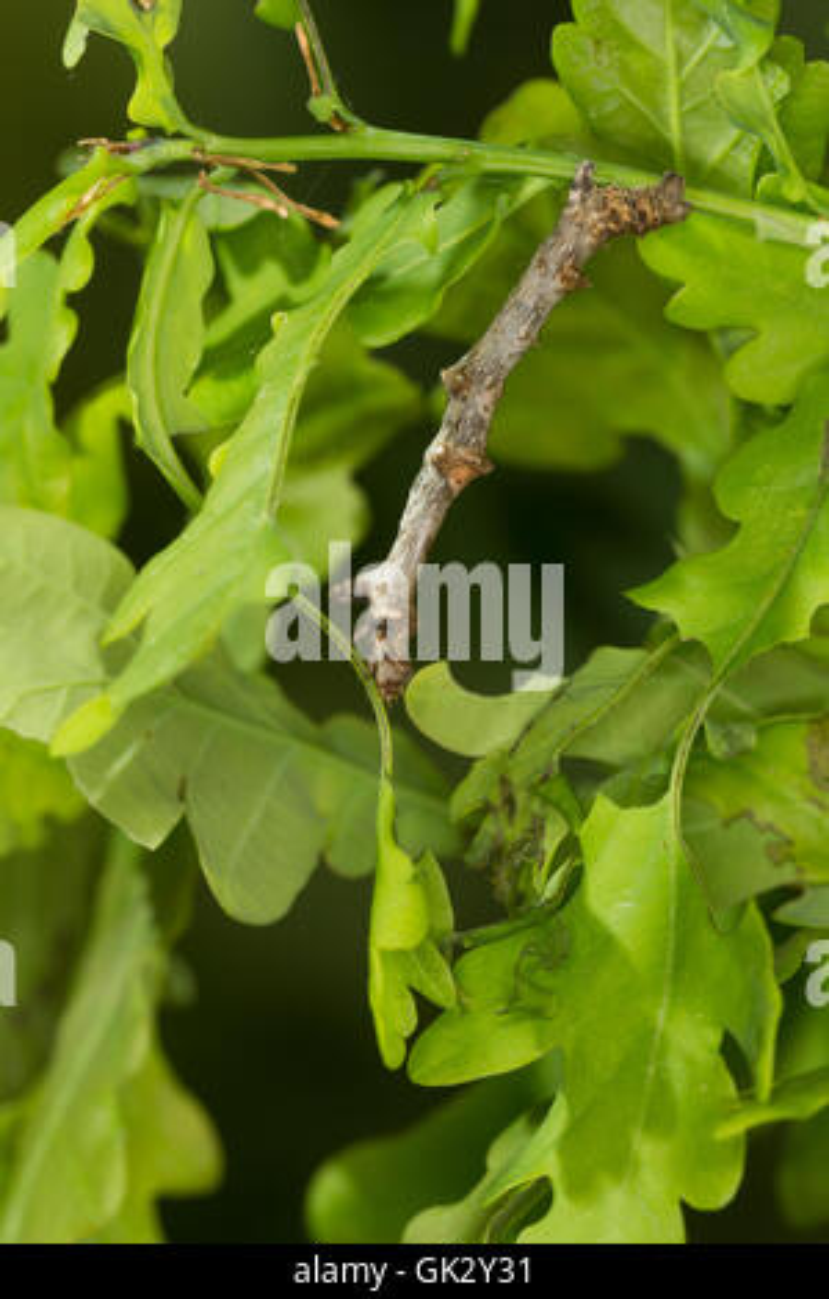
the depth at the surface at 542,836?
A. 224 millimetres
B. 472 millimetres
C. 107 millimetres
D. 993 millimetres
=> A
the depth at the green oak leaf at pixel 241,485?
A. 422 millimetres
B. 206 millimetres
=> B
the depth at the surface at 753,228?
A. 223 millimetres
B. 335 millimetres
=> A
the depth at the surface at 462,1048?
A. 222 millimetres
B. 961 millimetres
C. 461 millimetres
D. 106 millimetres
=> A
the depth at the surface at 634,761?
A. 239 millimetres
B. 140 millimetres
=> A
